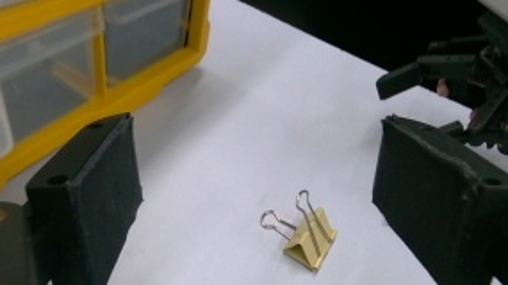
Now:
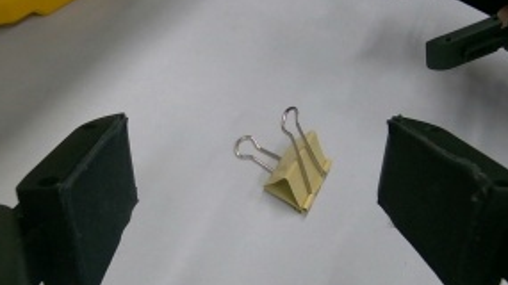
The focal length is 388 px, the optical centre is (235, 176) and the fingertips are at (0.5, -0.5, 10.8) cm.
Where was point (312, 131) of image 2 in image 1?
[320, 207]
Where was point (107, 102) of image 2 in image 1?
[164, 184]
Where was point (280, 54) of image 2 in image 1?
[296, 146]
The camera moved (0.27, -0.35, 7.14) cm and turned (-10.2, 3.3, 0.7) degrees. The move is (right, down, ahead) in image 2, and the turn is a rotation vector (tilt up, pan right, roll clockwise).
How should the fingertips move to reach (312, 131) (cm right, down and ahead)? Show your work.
In image 1: (320, 207)
Lens distortion: small
With the camera's turn undone = (320, 207) rotated by (10.2, -3.3, -0.7) degrees = (297, 137)
Shift in x = 297 - 312 = -15 px
Pixels from centre = 297 - 235 = 62 px
Depth = (focal length * move right - pixels from centre * move ahead) / shift = (388 * 0.27 - 62 * 7.14) / (-15) = (104.76 - 442.68) / (-15) = -337.92 / (-15) = 22.5 cm
Right of the camera = (x - centre x) * depth / focal length = (312 - 235) * 22.5 / 388 = 4.5 cm
Down from the camera = (y - centre y) * depth / focal length = (131 - 176) * 22.5 / 388 = -2.6 cm
From the fingertips = (right, down, depth) - fingertips = (4.5, -2.6, 22.5) - (0.5, -0.5, 10.8) = (4.0, -2.1, 11.7) cm
Between the fingers? no
